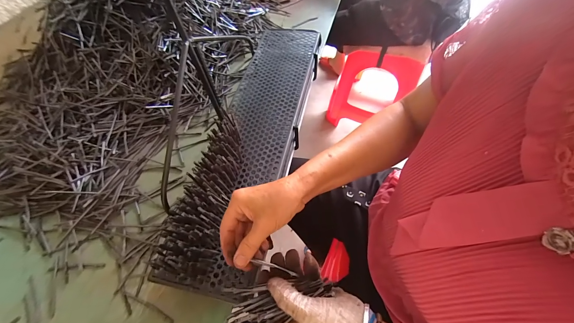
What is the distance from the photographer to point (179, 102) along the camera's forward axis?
1.988 ft

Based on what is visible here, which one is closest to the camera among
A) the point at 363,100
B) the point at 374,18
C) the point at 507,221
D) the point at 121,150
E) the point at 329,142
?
the point at 507,221

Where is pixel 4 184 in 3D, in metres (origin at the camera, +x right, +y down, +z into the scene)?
(-0.575, 0.046, 0.509)

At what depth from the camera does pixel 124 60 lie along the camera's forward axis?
1.966 ft

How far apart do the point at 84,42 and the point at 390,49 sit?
950 millimetres

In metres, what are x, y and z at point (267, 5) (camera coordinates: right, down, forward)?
(-0.069, -0.539, 0.865)

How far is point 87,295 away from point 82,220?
0.14m

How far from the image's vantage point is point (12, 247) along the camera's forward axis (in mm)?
460

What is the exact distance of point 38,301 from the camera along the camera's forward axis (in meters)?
0.41

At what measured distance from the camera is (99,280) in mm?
417

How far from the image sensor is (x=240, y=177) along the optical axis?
0.42 m

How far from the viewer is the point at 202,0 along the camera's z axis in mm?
716

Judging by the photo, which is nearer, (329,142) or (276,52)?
(276,52)

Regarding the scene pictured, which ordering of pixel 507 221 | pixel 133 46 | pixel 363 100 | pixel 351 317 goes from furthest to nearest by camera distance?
pixel 363 100 > pixel 133 46 > pixel 351 317 > pixel 507 221

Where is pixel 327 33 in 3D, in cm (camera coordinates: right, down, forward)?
(12.9, -41.1, 80.7)

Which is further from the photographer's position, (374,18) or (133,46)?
(374,18)

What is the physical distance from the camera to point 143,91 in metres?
0.60

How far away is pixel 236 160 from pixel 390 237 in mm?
279

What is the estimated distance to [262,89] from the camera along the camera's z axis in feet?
1.74

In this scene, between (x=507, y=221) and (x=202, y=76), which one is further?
(x=202, y=76)

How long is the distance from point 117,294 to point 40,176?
29.4 centimetres

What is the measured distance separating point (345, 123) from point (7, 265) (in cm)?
125.5

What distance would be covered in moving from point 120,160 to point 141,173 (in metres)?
0.06
